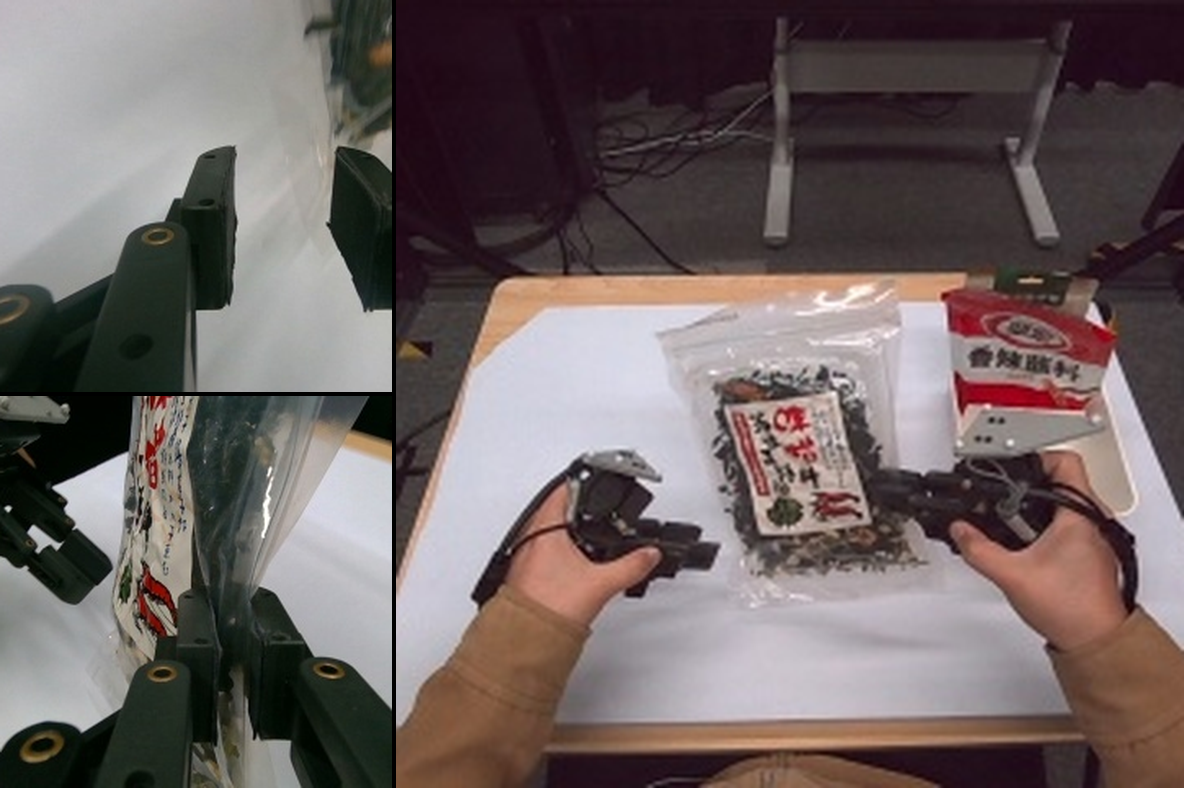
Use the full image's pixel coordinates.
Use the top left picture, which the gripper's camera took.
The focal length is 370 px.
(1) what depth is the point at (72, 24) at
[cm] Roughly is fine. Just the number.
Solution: 18
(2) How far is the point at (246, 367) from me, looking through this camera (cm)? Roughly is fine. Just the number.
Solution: 15
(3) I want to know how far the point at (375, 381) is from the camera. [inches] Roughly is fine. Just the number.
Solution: 6
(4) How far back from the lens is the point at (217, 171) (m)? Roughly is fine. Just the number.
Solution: 0.10
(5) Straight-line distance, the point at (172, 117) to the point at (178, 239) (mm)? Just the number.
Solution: 108
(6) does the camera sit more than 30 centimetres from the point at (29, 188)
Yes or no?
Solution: No.
